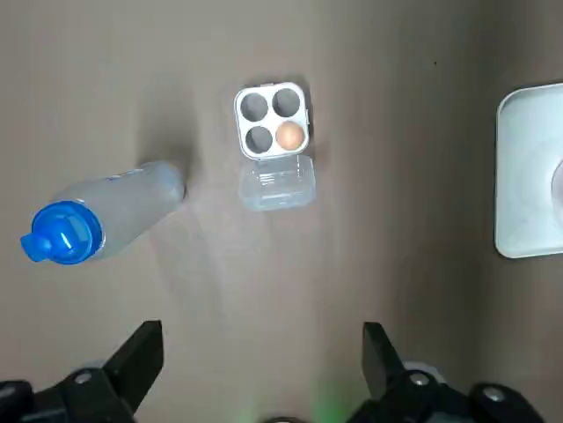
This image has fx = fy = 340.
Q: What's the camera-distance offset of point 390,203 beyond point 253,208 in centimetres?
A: 11.1 cm
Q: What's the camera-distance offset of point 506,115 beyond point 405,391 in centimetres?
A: 42.2 cm
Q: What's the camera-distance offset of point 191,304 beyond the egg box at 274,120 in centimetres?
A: 11.4 cm
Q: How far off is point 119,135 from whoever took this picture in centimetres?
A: 53.9 cm
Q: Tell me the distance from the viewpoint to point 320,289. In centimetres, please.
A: 59.7 cm
